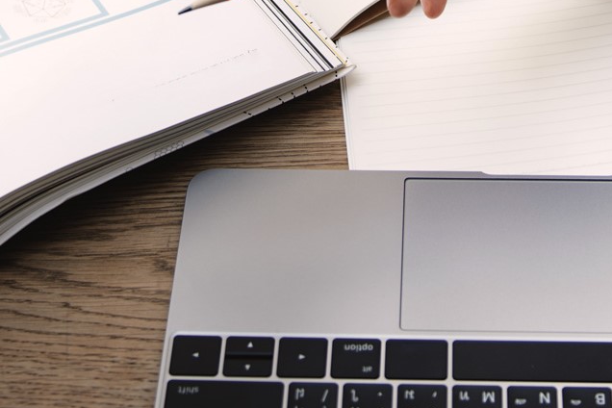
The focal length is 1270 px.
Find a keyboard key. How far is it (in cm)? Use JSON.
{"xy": [584, 362], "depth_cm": 46.1}
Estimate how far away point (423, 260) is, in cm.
48.3
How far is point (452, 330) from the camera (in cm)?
46.7
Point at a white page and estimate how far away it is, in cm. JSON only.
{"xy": [534, 64], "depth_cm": 53.2}
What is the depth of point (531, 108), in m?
0.521
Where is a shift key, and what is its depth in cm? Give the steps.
Pixel: (223, 401)
Opposite edges: (165, 400), (282, 402)
Apparent span = sqrt((282 - 165)**2 + (402 - 400)**2) = 117 px
True span ~ 4.2 cm
Depth = focal length * true span / apparent span = 1270 * 4.2 / 117 = 45.6 cm
